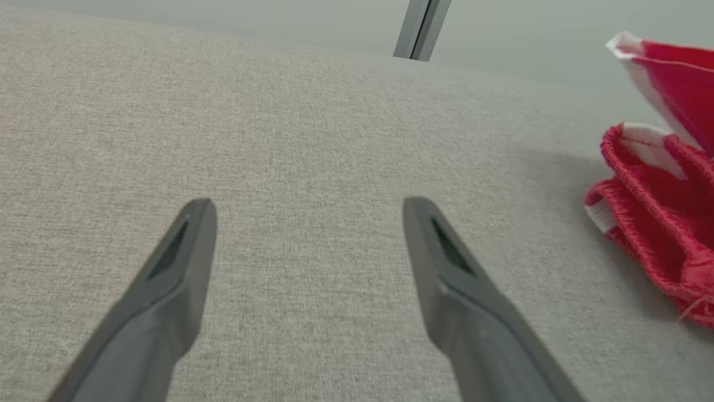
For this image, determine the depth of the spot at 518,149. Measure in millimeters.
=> Around 315 millimeters.
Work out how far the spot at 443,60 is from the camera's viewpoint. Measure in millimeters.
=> 627 millimeters from the camera.
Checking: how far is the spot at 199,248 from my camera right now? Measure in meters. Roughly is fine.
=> That's 0.09 meters.
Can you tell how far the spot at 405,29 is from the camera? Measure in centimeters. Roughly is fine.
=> Looks like 59 centimeters.
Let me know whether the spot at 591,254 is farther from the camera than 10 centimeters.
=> yep
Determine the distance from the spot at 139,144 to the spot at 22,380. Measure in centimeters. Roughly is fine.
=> Just about 12 centimeters.
